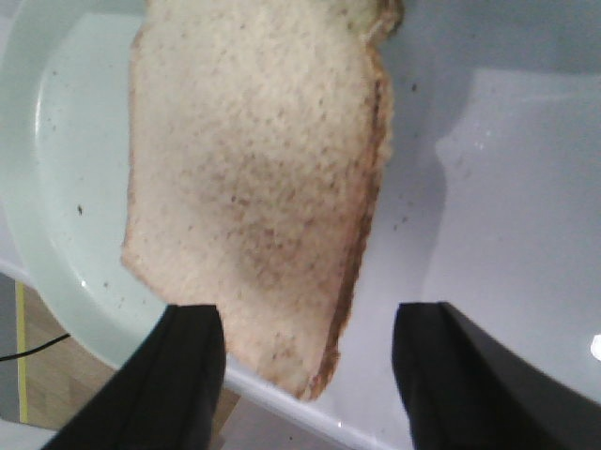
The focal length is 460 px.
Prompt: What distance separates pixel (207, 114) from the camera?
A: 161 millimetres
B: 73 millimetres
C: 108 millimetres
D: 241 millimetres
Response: A: 161 millimetres

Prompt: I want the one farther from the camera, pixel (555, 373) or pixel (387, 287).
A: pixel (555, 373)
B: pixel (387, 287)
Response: B: pixel (387, 287)

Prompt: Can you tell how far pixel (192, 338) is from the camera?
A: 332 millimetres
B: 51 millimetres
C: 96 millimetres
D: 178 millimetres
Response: C: 96 millimetres

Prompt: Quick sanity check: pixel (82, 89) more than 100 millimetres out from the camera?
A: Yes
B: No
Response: A: Yes

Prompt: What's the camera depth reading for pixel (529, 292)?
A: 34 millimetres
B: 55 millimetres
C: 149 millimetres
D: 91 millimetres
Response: C: 149 millimetres

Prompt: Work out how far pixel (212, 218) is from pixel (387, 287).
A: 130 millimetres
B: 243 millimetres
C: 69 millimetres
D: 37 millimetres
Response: C: 69 millimetres

